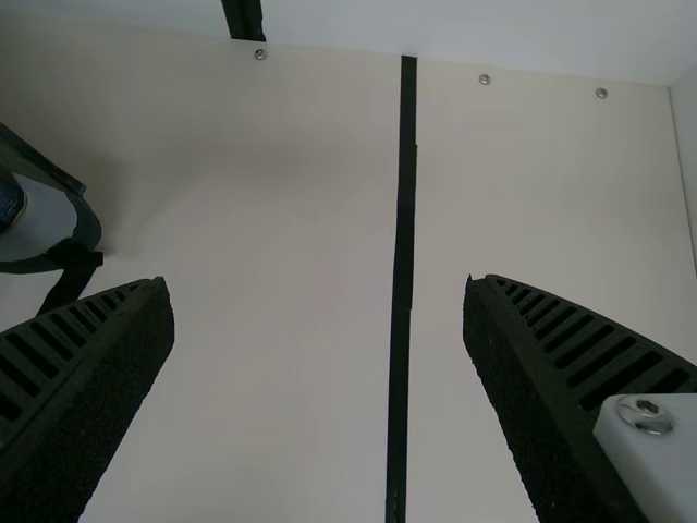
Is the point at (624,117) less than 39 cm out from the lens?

No

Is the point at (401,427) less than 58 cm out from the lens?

Yes

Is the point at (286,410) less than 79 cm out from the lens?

Yes

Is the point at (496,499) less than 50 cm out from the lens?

Yes

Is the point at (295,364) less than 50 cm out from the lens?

Yes

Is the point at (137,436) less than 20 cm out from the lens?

No

